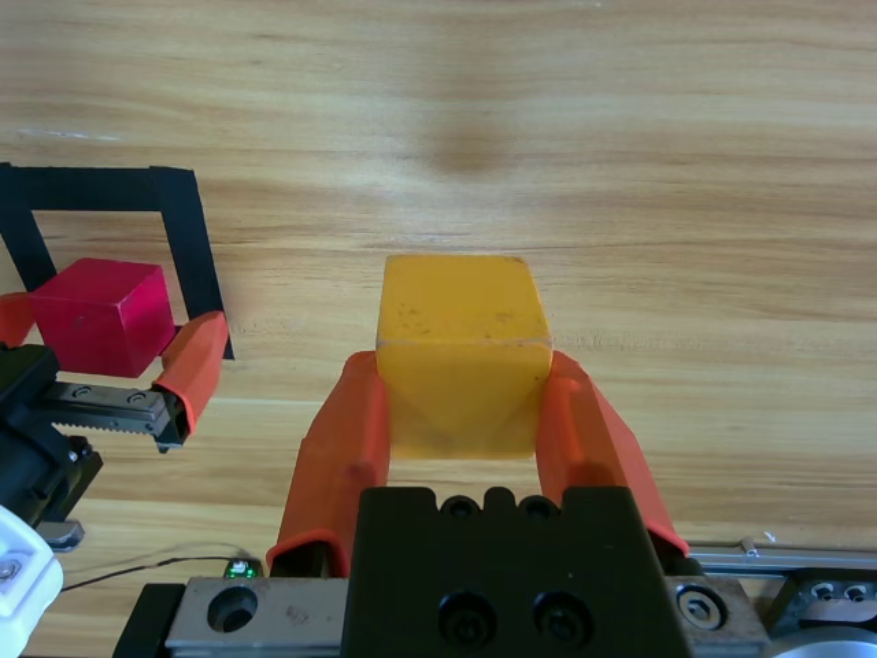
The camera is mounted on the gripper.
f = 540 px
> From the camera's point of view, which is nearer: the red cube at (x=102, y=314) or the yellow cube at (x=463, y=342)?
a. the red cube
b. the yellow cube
b. the yellow cube
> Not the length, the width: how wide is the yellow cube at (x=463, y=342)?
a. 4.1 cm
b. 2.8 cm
a. 4.1 cm
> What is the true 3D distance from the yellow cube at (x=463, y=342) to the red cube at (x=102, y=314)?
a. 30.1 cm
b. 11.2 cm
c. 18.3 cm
c. 18.3 cm
